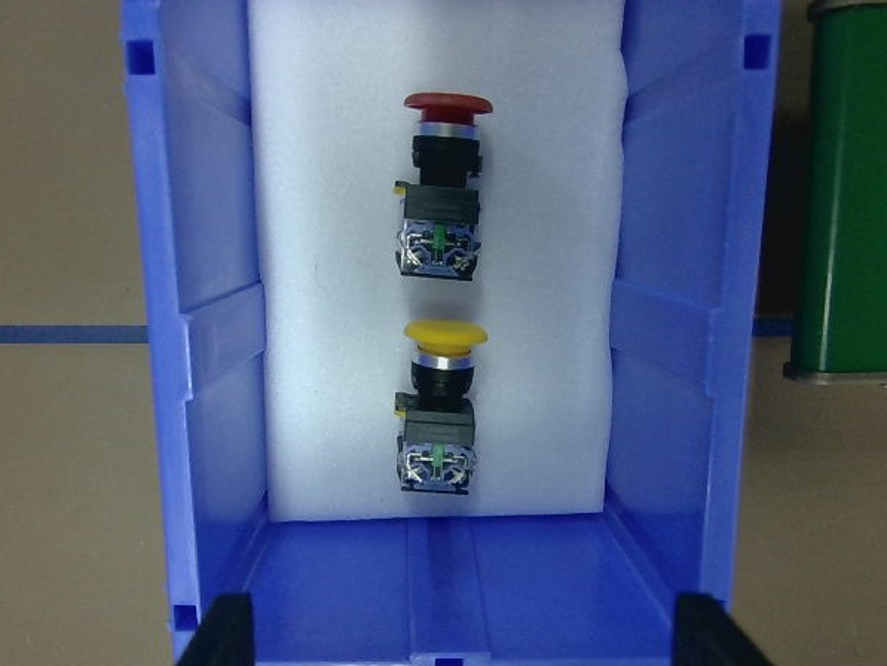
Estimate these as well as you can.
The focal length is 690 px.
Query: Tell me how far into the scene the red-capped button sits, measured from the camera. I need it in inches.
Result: 11.3
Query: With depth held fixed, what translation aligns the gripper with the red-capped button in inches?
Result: 0.1 to the left, 5.8 up
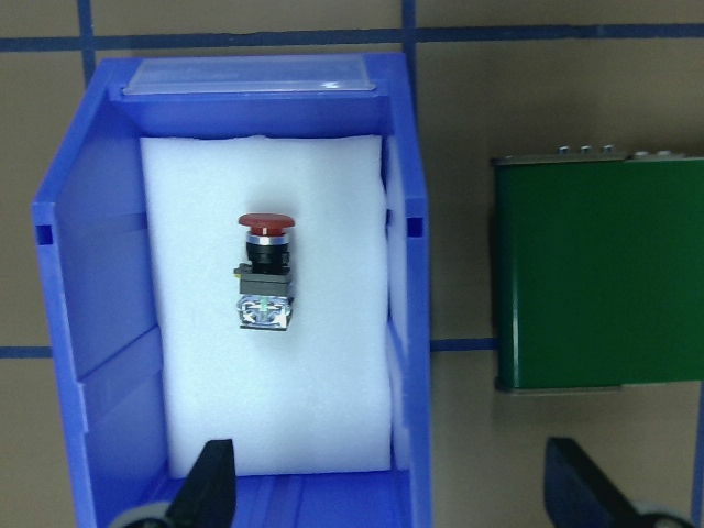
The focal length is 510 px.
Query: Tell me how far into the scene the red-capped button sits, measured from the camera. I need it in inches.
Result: 13.1
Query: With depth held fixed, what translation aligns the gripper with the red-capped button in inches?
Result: 2.8 to the left, 2.5 up
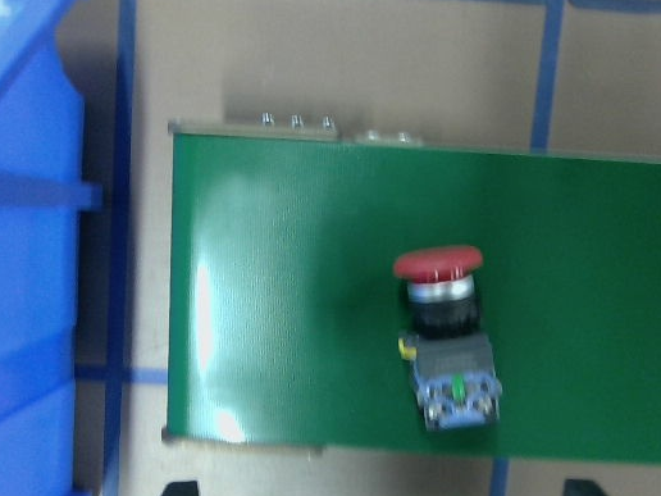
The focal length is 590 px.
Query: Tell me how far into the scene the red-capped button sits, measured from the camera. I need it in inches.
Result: 10.8
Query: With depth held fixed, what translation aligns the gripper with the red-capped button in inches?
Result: 1.2 to the right, 2.0 up
